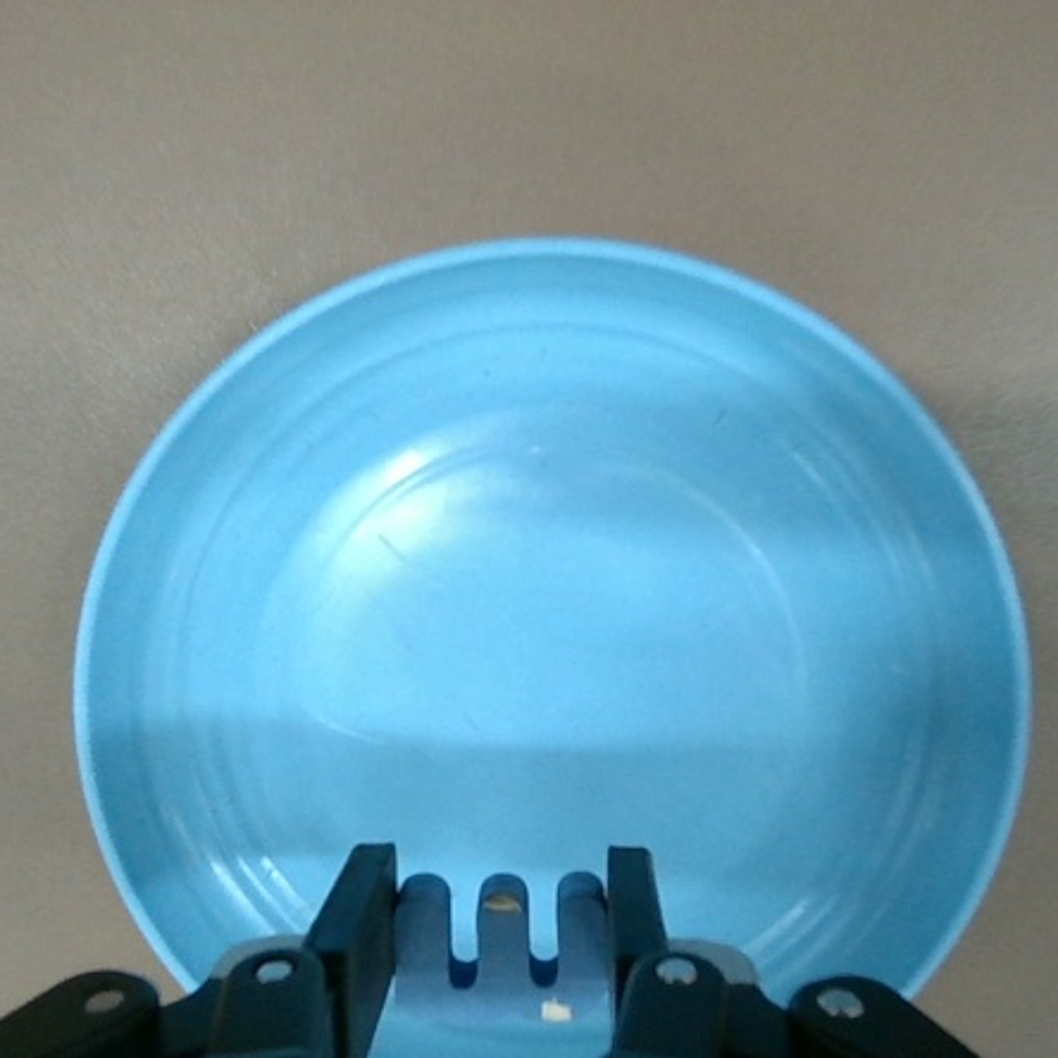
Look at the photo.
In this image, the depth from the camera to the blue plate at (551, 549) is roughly 20.7 cm.
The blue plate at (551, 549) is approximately 19.0 cm in width.
